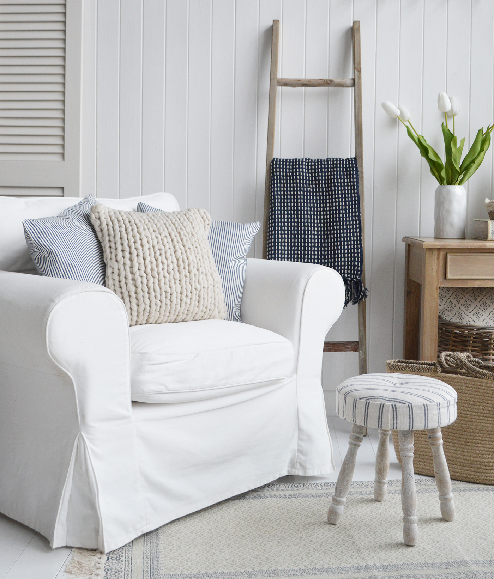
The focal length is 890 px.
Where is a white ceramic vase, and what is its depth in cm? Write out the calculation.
Position in the image: (450, 212)
Edge pixels: (449, 238), (451, 184)
Apparent size = √((451 − 449)² + (238 − 184)²) = 54 px
Physical size ≈ 24.1 cm
Depth = focal length × physical size / apparent size = 890 × 24.1 / 54 = 397.2 cm
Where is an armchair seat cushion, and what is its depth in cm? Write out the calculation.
Position in the image: (205, 360)
Edge pixels: (131, 365), (293, 354)
Apparent size = √((293 − 131)² + (365 − 354)²) = 162 px
Physical size ≈ 55.0 cm
Depth = focal length × physical size / apparent size = 890 × 55.0 / 162 = 302.2 cm
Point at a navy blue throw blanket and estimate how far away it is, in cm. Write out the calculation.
Position in the image: (318, 218)
Edge pixels: (294, 158), (352, 302)
Apparent size = √((352 − 294)² + (302 − 158)²) = 155 px
Physical size ≈ 71.1 cm
Depth = focal length × physical size / apparent size = 890 × 71.1 / 155 = 408.3 cm
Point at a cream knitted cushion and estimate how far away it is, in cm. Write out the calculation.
Position in the image: (160, 264)
Edge pixels: (93, 205), (222, 319)
Apparent size = √((222 − 93)² + (319 − 205)²) = 172 px
Physical size ≈ 62.2 cm
Depth = focal length × physical size / apparent size = 890 × 62.2 / 172 = 321.8 cm
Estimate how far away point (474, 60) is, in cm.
416.8
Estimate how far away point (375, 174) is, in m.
4.21
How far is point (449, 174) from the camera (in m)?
3.99
